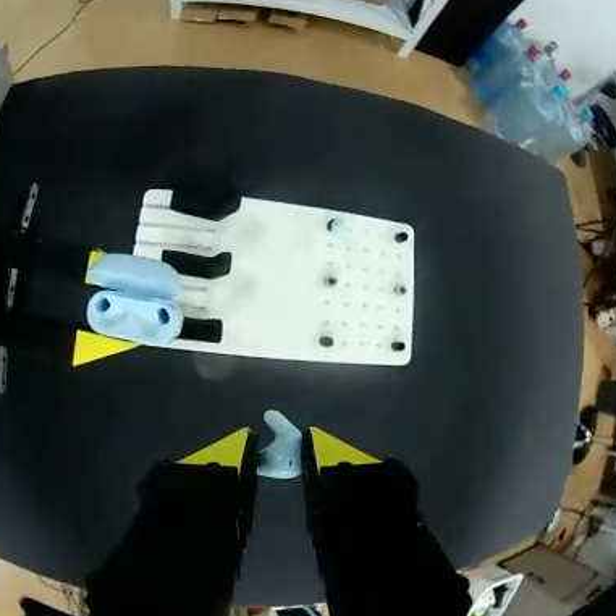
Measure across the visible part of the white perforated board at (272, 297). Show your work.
Actual span ≈ 15.9 cm
Edge pixels: (267, 358), (282, 202)
Span in the image = sqrt((282 - 267)^2 + (358 - 202)^2) = 157 px
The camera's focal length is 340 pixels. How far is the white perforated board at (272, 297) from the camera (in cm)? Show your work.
Depth = focal length * actual span / span in the image = 340 * 15.9 / 157 = 34.4 cm
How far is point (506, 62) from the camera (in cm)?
107.7
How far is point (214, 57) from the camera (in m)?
1.144
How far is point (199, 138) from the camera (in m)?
0.339
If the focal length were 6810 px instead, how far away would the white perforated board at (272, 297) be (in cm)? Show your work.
Depth = focal length * actual span / span in the image = 6810 * 15.9 / 157 = 689.7 cm
